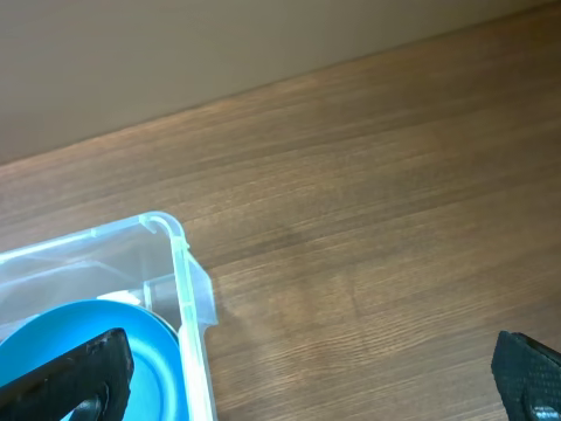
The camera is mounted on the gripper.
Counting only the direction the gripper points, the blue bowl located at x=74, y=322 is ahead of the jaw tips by 216 mm.
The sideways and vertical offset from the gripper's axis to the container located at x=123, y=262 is 196 mm left and 130 mm down.
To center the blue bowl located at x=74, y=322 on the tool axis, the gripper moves 245 mm left and 183 mm down.
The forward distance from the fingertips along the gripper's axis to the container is 242 mm.
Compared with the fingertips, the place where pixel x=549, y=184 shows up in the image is higher.
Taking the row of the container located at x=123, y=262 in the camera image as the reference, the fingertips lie below it.
